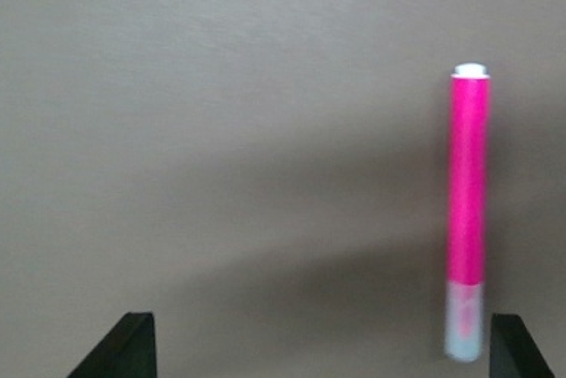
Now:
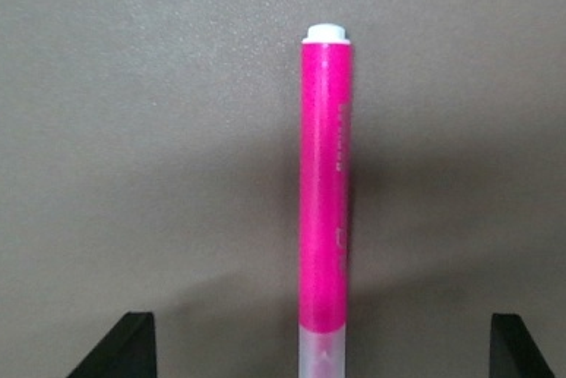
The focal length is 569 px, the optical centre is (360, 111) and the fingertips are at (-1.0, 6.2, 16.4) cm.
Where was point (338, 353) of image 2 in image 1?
[479, 300]
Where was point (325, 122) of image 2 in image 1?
[470, 135]
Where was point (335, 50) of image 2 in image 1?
[478, 83]
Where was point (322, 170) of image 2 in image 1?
[468, 171]
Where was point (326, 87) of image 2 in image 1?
[471, 110]
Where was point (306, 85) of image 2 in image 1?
[455, 108]
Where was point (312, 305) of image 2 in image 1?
[460, 268]
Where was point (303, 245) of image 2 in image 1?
[452, 225]
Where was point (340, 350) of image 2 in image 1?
[480, 298]
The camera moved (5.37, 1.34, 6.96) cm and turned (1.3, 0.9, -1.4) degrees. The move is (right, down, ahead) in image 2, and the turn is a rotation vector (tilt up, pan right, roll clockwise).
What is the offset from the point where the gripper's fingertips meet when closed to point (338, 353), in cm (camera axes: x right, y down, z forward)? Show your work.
In image 1: (479, 300)
Lens distortion: small
Corrected for the turn = (479, 300) rotated by (-1.3, -0.9, 1.4) degrees = (466, 317)
Disparity in x = 466 - 338 = 128 px
Pixels from centre = 466 - 360 = 106 px
Depth = (focal length · move right - pixels from centre · move ahead) / disparity = (569 · 5.37 - 106 · 6.96) / 128 = (3055.53 - 737.76) / 128 = 2317.77 / 128 = 18.1 cm
Right of the camera = (x - centre x) · depth / focal length = (338 - 360) · 18.1 / 569 = -0.7 cm
Down from the camera = (y - centre y) · depth / focal length = (353 - 111) · 18.1 / 569 = 7.7 cm
From the fingertips = (right, down, depth) - fingertips = (-0.7, 7.7, 18.1) - (-1.0, 6.2, 16.4) = (0.3, 1.5, 1.7) cm
Between the fingers? no
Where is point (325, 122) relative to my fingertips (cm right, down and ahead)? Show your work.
In image 1: (470, 135)
Lens distortion: small
Corrected for the turn = (470, 135) rotated by (-1.3, -0.9, 1.4) degrees = (460, 150)
Disparity in x = 460 - 325 = 135 px
Pixels from centre = 460 - 360 = 100 px
Depth = (focal length · move right - pixels from centre · move ahead) / disparity = (569 · 5.37 - 100 · 6.96) / 135 = (3055.53 - 696) / 135 = 2359.53 / 135 = 17.5 cm
Right of the camera = (x - centre x) · depth / focal length = (325 - 360) · 17.5 / 569 = -1.1 cm
Down from the camera = (y - centre y) · depth / focal length = (122 - 111) · 17.5 / 569 = 0.3 cm
From the fingertips = (right, down, depth) - fingertips = (-1.1, 0.3, 17.5) - (-1.0, 6.2, 16.4) = (-0.1, -5.9, 1.1) cm
Between the fingers? no
